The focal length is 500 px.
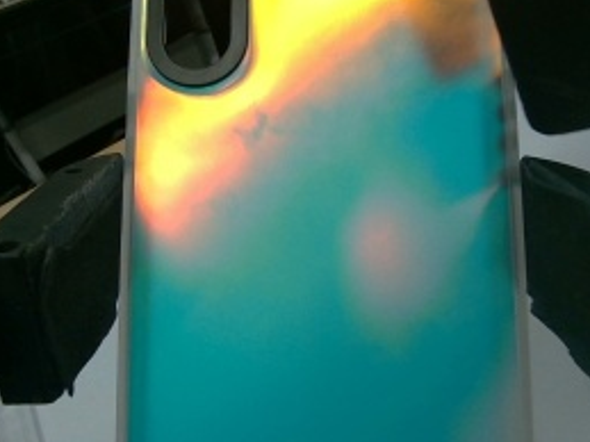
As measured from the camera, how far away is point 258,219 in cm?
8.4

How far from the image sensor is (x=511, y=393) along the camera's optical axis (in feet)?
0.272

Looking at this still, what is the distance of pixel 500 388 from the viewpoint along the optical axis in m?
0.083

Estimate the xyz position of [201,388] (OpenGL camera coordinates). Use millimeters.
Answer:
(-15, -27, -81)

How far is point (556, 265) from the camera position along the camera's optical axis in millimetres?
80

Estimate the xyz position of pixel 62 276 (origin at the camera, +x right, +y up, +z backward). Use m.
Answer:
(-0.032, -0.008, -0.068)

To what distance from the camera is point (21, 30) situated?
4.953ft

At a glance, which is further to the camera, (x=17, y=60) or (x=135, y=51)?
(x=17, y=60)

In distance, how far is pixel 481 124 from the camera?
0.086 metres

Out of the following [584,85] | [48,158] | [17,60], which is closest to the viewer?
[584,85]

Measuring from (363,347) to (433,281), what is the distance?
0.016 metres

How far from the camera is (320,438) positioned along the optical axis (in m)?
0.081

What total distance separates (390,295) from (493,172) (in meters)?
0.028

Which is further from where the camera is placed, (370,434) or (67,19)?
(67,19)

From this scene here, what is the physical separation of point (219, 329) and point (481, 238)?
4.6 centimetres

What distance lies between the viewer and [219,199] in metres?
0.084

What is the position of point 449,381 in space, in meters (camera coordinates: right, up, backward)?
(0.025, -0.026, -0.082)

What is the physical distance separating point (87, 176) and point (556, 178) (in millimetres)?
77

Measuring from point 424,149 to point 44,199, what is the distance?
0.063m

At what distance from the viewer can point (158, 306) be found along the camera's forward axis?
82 millimetres

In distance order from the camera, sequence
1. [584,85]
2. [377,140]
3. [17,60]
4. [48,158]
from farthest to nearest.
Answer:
[48,158] → [17,60] → [377,140] → [584,85]

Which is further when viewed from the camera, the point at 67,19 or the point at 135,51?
the point at 67,19
